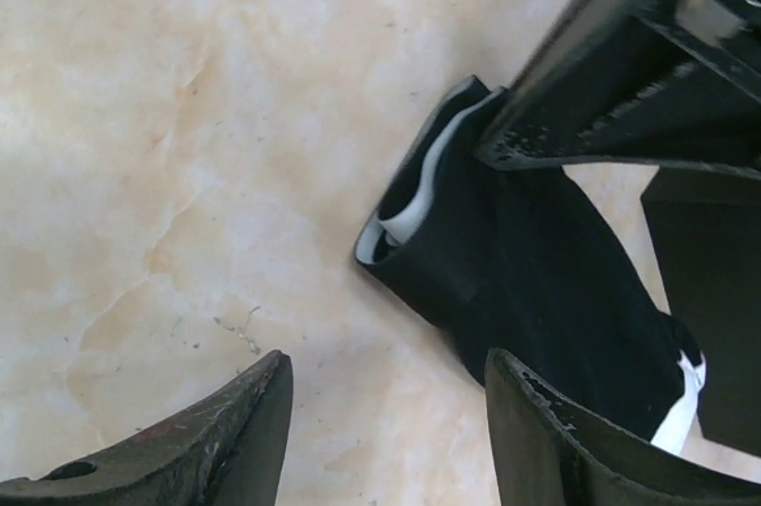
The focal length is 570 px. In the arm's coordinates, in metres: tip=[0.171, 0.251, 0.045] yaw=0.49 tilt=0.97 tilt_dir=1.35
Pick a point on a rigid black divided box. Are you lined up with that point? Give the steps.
Rigid black divided box: pixel (755, 240)
Going straight down, the gripper lands at: (312, 337)
Error right in the image: about 0.217 m
Error up in the image: about 0.019 m
Image right, in the arm's axes = (cos(yaw), sin(yaw)) = (cos(0.49), sin(0.49)) = (0.882, 0.471)
Image up, in the arm's axes = (-sin(yaw), cos(yaw)) = (-0.471, 0.882)
Move = error right * image right + error up * image up = 0.217 * (0.882, 0.471) + 0.019 * (-0.471, 0.882) = (0.182, 0.119) m
Goal = tip + move = (0.171, 0.251) + (0.182, 0.119) = (0.353, 0.370) m
Length of the move = sqrt(0.182^2 + 0.119^2) = 0.217 m
Lined up (within 0.02 m)? 0.217 >= 0.02, so no
